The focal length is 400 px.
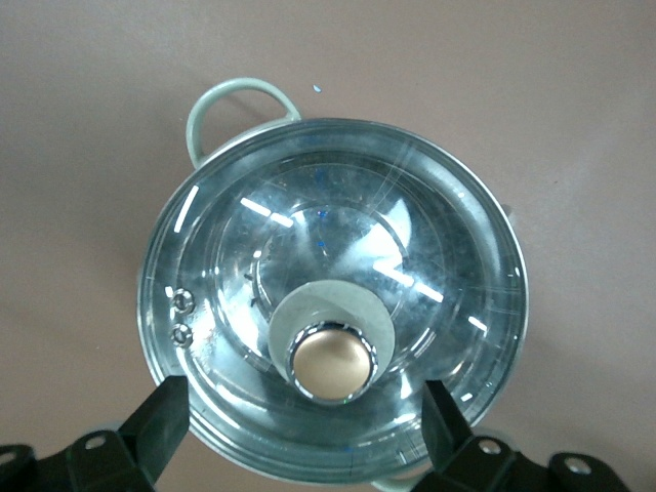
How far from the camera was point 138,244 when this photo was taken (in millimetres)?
370

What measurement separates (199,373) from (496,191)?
0.959ft

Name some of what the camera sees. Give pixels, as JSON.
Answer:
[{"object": "lid", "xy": [338, 256]}]

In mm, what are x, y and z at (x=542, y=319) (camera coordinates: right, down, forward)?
(208, 68, 388)

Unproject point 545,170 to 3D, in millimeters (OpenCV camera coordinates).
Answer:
(195, -73, 359)

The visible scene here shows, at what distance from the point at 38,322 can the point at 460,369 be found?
0.392m

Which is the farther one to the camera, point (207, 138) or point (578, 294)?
point (578, 294)

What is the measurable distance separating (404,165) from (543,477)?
0.171m

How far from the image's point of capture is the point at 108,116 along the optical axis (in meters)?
0.346

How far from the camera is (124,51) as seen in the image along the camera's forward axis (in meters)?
0.336

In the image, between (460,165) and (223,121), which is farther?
(223,121)

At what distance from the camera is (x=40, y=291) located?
37.8 centimetres

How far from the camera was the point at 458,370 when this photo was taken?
10.36 inches

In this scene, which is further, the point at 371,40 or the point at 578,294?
the point at 578,294

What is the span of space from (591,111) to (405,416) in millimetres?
308

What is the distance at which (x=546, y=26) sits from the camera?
1.096 ft

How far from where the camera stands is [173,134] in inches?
13.79

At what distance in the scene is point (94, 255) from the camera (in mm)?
372
